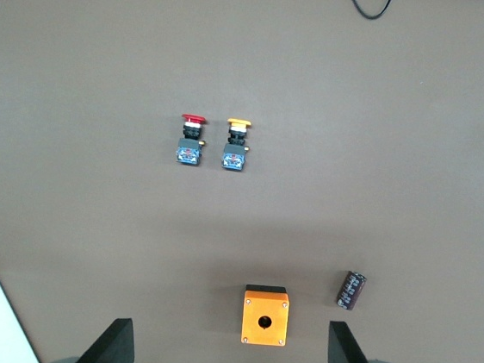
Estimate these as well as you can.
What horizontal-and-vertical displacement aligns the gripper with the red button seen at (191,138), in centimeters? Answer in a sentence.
For the TCP to aim directly at the red button seen at (191,138), the required in-plane correction is 9.1 cm to the left and 12.9 cm up.
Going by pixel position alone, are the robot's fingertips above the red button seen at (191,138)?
No.
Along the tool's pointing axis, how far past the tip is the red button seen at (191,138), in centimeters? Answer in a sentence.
The forward offset of the red button seen at (191,138) from the gripper's fingertips along the gripper's pointing direction is 40.0 cm.
